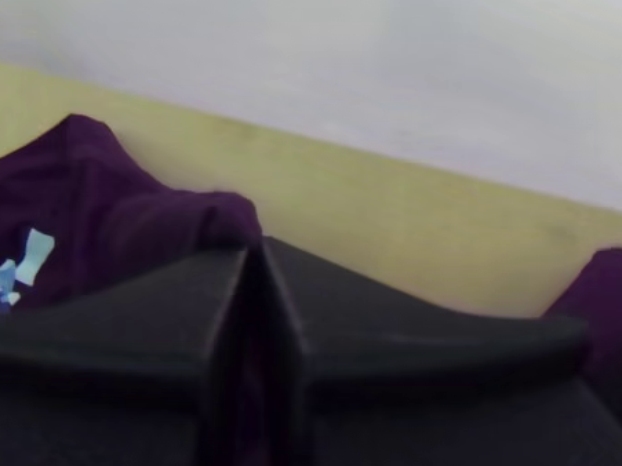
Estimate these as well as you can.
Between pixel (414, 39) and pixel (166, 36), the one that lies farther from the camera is pixel (166, 36).
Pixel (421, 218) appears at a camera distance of 381 mm.
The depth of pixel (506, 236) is 374 mm.
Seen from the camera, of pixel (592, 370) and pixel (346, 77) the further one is pixel (346, 77).
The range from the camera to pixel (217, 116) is 432 mm.
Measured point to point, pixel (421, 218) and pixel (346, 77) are 201 mm apart.
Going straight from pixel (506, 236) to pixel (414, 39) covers 213 mm.
